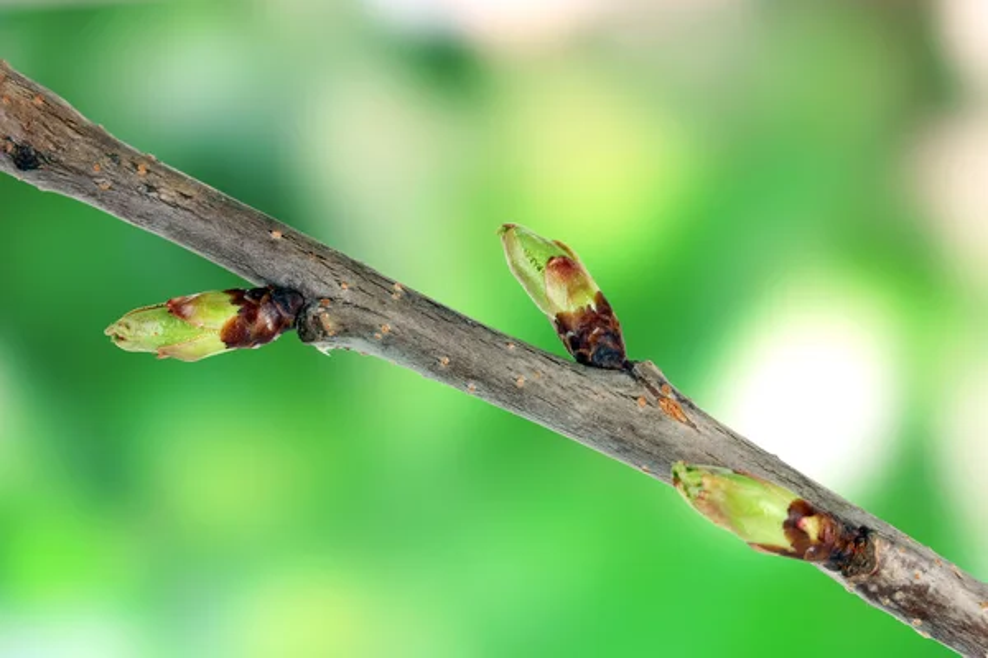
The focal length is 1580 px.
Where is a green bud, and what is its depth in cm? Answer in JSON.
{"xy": [208, 323], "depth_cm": 11.2}
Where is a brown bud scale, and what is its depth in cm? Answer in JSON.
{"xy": [827, 542], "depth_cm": 10.9}
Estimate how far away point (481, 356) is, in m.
0.115
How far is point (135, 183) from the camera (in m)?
0.113
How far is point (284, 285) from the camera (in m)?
0.116
